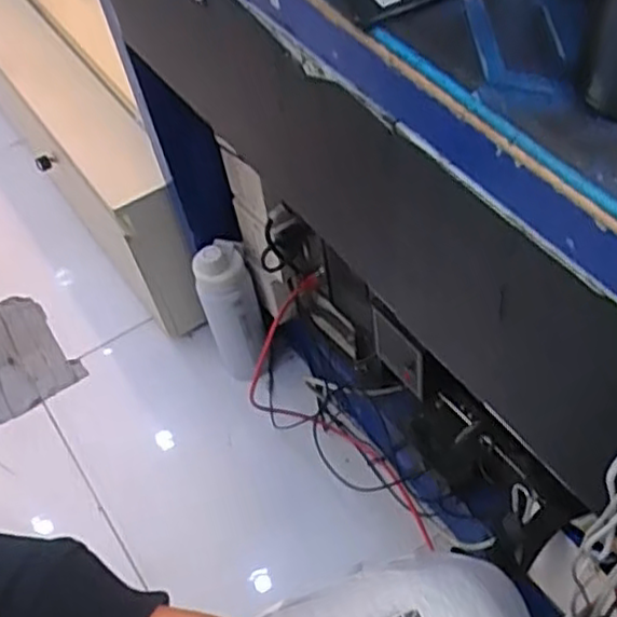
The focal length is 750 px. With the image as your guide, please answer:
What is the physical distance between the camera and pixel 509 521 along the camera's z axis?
82.0 centimetres

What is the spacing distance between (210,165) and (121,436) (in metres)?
0.59

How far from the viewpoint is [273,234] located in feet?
3.20

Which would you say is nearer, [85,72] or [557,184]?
[557,184]

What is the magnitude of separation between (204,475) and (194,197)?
0.56m

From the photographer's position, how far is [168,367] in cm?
133.0

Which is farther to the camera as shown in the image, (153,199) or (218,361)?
(218,361)

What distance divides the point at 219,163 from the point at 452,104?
673 mm

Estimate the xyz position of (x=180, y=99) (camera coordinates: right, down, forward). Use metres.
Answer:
(-0.140, -0.230, 0.866)

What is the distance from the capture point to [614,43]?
35.3 cm

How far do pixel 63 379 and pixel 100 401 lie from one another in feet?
0.24

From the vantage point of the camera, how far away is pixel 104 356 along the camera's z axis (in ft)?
4.31

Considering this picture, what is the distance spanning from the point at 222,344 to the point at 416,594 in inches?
33.32

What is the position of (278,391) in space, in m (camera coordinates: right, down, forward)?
(-0.050, 0.141, 1.275)

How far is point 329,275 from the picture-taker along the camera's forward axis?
1030mm

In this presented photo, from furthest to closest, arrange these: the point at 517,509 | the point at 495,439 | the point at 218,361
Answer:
1. the point at 218,361
2. the point at 495,439
3. the point at 517,509

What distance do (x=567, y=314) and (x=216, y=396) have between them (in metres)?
0.79

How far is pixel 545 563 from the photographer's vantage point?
738mm

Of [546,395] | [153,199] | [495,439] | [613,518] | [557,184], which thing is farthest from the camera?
[153,199]

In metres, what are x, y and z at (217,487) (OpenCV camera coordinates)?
(-0.172, 0.338, 1.411)

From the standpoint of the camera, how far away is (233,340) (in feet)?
3.96

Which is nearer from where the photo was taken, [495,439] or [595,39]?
[595,39]

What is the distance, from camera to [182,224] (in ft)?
3.83
